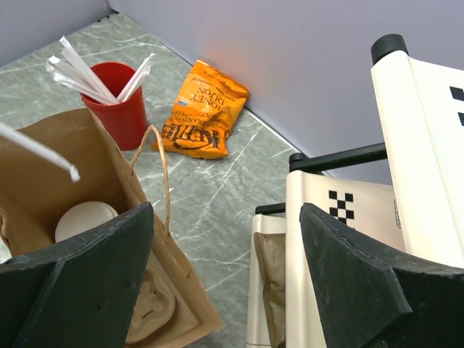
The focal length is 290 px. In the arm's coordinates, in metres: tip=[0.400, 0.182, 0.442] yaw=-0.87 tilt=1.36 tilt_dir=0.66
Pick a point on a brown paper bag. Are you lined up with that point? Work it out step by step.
Brown paper bag: at (38, 191)
Spot straight below the gripper: (199, 289)
Gap right in the image ~ -0.215 m
Gap up in the image ~ 0.090 m
Image right, in the arm's axes = (cos(yaw), sin(yaw)) = (cos(-0.87), sin(-0.87)) = (0.645, -0.764)
Image up, in the arm's axes = (-sin(yaw), cos(yaw)) = (0.764, 0.645)
Move = gap right * image right + gap up * image up = -0.215 * (0.645, -0.764) + 0.090 * (0.764, 0.645) = (-0.070, 0.222) m
New position = tip + move = (0.400, 0.182) + (-0.070, 0.222) = (0.330, 0.404) m
Length of the move = sqrt((-0.070)**2 + 0.222**2) = 0.233 m
Lined up (within 0.02 m)? 0.233 >= 0.02, so no
